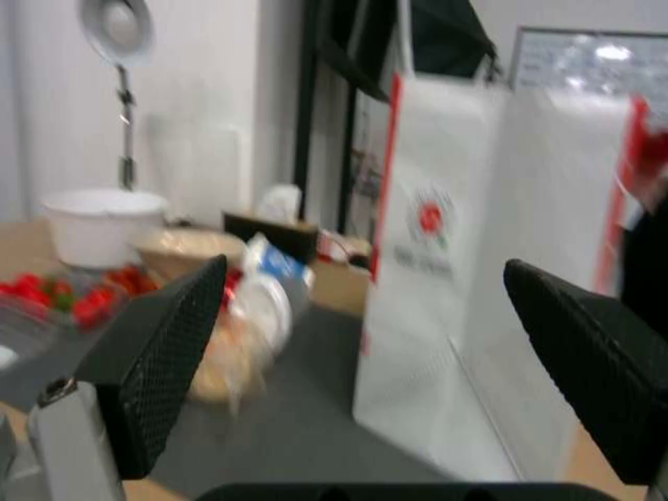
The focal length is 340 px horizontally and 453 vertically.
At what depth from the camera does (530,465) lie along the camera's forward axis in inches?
10.96

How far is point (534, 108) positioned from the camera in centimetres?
26.4

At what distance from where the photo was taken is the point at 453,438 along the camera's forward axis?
1.053 ft

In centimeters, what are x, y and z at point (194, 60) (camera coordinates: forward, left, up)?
(91.5, 38.3, 38.5)

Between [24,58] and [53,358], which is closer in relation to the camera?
[53,358]

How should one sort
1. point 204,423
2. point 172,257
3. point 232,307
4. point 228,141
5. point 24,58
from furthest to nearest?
point 24,58 > point 228,141 > point 172,257 > point 232,307 > point 204,423

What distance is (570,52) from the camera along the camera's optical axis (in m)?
2.171

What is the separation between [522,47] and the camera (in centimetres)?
225.3

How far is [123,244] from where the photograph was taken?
65.2 centimetres

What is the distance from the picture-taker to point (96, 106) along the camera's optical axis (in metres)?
1.050

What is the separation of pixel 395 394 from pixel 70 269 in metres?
0.639

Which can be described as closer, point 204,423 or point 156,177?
point 204,423

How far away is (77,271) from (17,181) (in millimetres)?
804

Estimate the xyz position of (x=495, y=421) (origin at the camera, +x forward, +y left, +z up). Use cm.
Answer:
(29.7, -14.0, -11.3)

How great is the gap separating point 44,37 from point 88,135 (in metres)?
0.266

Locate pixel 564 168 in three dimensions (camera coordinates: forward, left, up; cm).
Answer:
(25.2, -17.2, 4.6)

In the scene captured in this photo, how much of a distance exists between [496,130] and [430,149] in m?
0.055

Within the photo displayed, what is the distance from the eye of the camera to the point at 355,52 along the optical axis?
1.065 m

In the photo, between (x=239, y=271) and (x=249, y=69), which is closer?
(x=239, y=271)

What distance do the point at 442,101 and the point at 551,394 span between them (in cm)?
20.2

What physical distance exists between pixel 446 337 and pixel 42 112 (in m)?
1.415

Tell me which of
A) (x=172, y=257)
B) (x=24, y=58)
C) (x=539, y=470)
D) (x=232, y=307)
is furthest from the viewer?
(x=24, y=58)

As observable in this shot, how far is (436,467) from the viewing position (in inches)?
13.07
